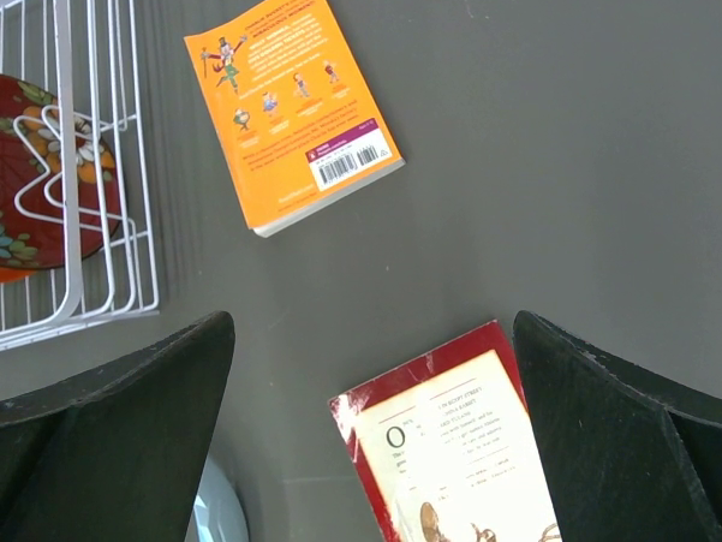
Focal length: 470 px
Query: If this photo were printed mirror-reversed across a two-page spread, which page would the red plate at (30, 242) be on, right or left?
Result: right
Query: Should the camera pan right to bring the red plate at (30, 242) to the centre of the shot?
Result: no
